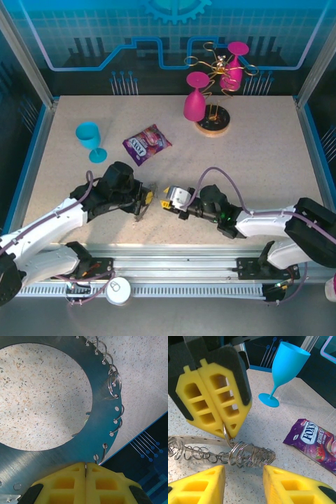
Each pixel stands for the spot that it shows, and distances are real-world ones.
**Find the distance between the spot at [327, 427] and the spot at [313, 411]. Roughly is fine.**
3 in

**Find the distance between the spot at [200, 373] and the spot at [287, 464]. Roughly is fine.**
10 in

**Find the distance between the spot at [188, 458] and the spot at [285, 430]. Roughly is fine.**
10 in

